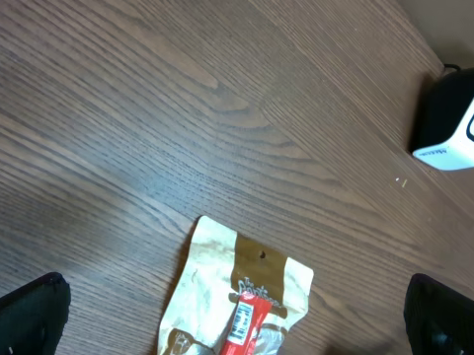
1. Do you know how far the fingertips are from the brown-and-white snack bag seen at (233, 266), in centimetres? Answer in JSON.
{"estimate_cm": 19.9}
